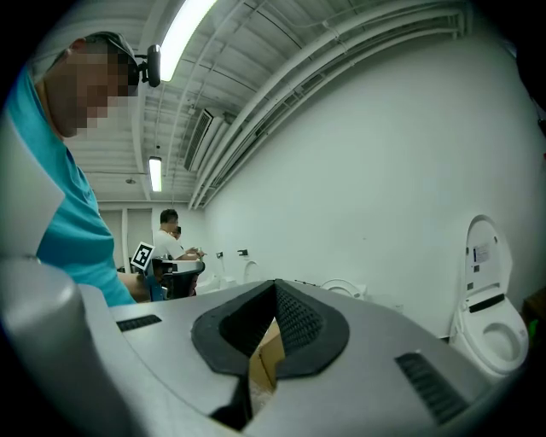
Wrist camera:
- In this picture, how far from the camera is the spot at pixel 228,160? [cm]
= 203.3
- I'd like the distance from the camera to the spot at pixel 316,137. [cm]
= 116.1
- Looking at this photo, would you say the spot at pixel 316,211 is nearer to the camera than the spot at pixel 380,275?
= No.
- Estimate how far from the lens the seat at 344,290 is. [cm]
= 76.4
- I'd like the distance from the camera to the spot at pixel 377,184. [cm]
= 80.8
- Is the spot at pixel 223,173 further back in the scene than the spot at pixel 380,296?
= Yes.
- How far apart are the spot at pixel 380,275 and the seat at 344,290 in real space, point to point? [cm]
= 33.1
